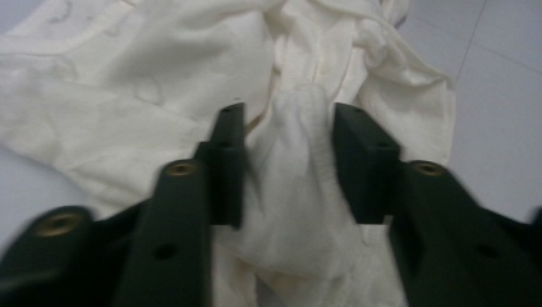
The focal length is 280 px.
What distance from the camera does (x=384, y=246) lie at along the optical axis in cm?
11.6

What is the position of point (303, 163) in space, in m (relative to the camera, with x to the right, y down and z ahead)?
(0.011, 0.003, 0.093)

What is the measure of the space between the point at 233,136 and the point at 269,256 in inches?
1.62

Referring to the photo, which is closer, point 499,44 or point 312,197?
point 312,197

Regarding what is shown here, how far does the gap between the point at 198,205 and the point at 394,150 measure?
0.05 m

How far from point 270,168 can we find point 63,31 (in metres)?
0.15

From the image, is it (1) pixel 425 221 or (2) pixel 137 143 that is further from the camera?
(2) pixel 137 143

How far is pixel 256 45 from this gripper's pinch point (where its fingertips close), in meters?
0.04

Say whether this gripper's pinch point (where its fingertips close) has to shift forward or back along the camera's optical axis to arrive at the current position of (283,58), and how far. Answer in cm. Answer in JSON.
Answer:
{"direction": "forward", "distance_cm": 1.9}

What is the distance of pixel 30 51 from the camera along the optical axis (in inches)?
5.74

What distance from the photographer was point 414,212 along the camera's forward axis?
0.213 feet

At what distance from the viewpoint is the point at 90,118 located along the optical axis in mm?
116

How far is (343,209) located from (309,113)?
1.39 inches

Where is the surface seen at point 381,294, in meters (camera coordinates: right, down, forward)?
(0.045, 0.057, 0.111)

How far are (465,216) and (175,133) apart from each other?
0.328ft

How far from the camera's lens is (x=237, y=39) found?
114mm

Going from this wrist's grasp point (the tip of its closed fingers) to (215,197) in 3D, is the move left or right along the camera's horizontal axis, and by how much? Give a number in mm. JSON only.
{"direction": "left", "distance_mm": 21}

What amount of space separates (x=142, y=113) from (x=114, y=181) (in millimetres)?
30

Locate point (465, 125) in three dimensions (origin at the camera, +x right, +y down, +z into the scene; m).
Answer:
(0.112, -0.016, 0.157)

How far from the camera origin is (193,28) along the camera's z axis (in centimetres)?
11.1

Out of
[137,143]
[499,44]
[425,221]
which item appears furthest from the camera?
[499,44]

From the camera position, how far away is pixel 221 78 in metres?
0.11

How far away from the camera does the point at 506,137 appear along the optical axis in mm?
157

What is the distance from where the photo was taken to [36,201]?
0.427 feet

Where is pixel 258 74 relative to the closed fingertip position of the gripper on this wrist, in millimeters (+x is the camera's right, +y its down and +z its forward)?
(-10, -29, 11)

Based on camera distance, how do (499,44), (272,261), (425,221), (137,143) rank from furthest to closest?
1. (499,44)
2. (137,143)
3. (272,261)
4. (425,221)

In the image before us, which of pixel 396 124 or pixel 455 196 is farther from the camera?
pixel 396 124
